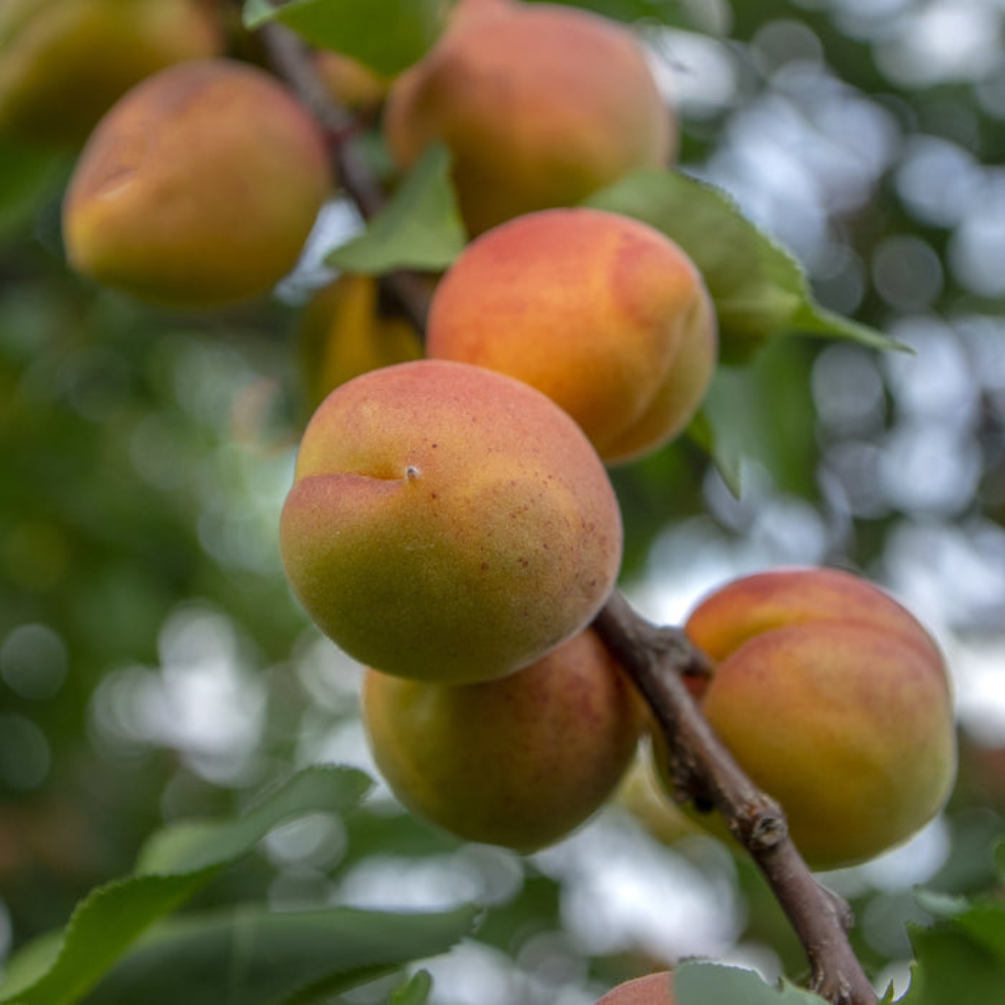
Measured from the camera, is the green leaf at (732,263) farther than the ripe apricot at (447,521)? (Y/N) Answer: Y.
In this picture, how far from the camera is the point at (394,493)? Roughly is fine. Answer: 0.27 meters.
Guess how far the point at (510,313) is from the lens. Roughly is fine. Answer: 0.32 meters.
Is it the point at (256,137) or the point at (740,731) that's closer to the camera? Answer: The point at (740,731).
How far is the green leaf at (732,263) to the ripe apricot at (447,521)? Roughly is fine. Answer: 0.10 meters.
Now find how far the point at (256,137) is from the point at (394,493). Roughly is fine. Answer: 0.12 meters.
